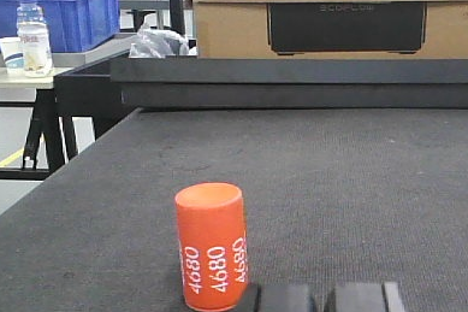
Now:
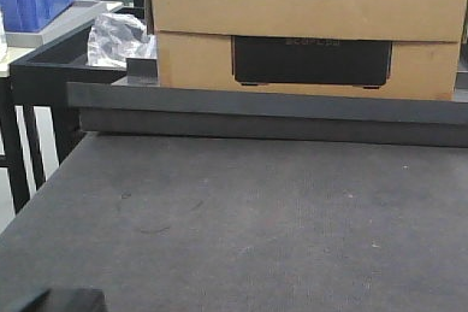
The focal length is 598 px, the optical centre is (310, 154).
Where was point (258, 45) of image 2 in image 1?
[293, 12]
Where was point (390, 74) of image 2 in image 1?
[425, 37]
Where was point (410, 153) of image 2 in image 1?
[451, 113]
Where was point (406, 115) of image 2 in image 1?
[443, 75]
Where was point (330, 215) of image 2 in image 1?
[372, 154]
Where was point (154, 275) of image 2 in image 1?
hidden
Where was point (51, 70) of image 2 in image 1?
[94, 78]
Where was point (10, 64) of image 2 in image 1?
[55, 76]
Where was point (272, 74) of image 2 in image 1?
[307, 42]
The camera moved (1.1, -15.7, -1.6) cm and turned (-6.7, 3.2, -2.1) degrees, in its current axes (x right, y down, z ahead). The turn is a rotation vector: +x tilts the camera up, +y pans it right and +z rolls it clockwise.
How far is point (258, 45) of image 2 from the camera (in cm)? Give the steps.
Same point in image 1: (293, 12)
Lens distortion: small
Without the rotation = (293, 12) rotated by (6.7, -3.2, 2.1) degrees = (265, -66)
Shift in y = -66 - 45 = -111 px
Pixels from centre = -66 - 154 = -220 px
Depth = (focal length · move down - pixels from centre · move ahead) / shift = (598 · (-15.7) - (-220) · (-1.6)) / (-111) = (-9388.6 - 352) / (-111) = -9740.6 / (-111) = 87.8 cm
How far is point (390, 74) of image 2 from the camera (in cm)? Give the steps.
Same point in image 1: (425, 37)
Lens distortion: small
Without the rotation = (425, 37) rotated by (6.7, -3.2, 2.1) degrees = (399, -32)
Shift in y = -32 - 74 = -106 px
Pixels from centre = -32 - 154 = -186 px
Depth = (focal length · move down - pixels from centre · move ahead) / shift = (598 · (-15.7) - (-186) · (-1.6)) / (-106) = (-9388.6 - 297.6) / (-106) = -9686.2 / (-106) = 91.4 cm
